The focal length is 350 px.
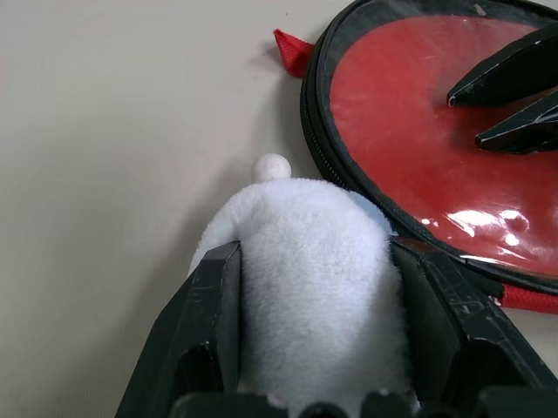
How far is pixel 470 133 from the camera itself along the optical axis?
0.15m

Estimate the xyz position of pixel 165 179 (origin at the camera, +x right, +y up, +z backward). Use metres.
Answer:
(-0.045, 0.012, -0.137)

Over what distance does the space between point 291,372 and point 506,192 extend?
0.389 feet

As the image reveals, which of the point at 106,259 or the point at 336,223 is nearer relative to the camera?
the point at 336,223

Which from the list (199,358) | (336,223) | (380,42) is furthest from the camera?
(380,42)

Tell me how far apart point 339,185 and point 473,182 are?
0.06 m

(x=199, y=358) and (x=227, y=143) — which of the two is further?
(x=227, y=143)

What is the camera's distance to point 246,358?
0.08m

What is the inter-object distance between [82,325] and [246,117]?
0.10m

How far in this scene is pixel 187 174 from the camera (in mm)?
139

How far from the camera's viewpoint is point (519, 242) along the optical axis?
0.13 m

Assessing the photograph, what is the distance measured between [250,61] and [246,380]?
0.15 m

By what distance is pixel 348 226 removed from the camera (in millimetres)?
86

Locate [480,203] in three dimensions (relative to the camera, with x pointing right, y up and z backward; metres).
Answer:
(0.080, 0.003, -0.134)

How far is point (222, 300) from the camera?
0.07 metres

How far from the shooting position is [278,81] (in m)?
0.17

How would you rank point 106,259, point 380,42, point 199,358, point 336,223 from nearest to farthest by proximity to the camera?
point 199,358 < point 336,223 < point 106,259 < point 380,42

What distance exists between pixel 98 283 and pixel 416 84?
0.16 m

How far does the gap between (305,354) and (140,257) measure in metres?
0.07

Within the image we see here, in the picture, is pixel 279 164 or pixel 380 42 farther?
pixel 380 42

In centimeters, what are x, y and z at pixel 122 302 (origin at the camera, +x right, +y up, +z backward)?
(-5.2, -3.0, -11.3)

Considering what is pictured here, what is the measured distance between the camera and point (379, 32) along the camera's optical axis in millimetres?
173

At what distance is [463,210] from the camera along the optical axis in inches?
5.16
